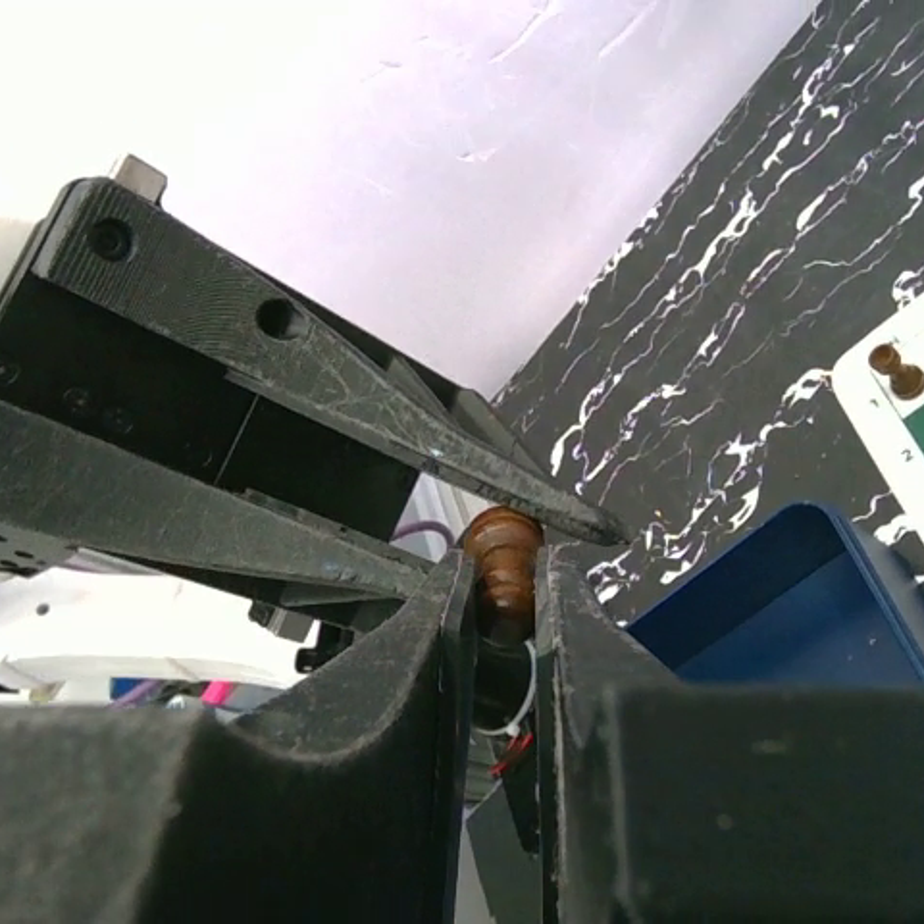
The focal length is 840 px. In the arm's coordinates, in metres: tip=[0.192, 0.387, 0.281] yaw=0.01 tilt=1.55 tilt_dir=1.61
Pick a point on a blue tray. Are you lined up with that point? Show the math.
Blue tray: at (809, 615)
Where the gripper would land if lowered vertically: (506, 569)
Gap right in the image ≈ -0.075 m (measured in the arm's xy plane; from this camera angle, the point appears right of the landing spot)
Gap up in the image ≈ 0.112 m (measured in the arm's xy plane; from this camera angle, the point appears below the landing spot)
Image right, in the arm's axes = (cos(yaw), sin(yaw)) = (cos(0.01), sin(0.01)) = (1.000, 0.010)
Image up, in the arm's axes = (-sin(yaw), cos(yaw)) = (-0.010, 1.000)
Move = gap right × image right + gap up × image up = -0.075 × (1.000, 0.010) + 0.112 × (-0.010, 1.000) = (-0.076, 0.111) m
Goal = tip + move = (0.192, 0.387) + (-0.076, 0.111) = (0.116, 0.498) m
Length of the move = √((-0.076)² + 0.111²) = 0.135 m
Lined up (within 0.02 m)? 0.135 ≥ 0.02, so no
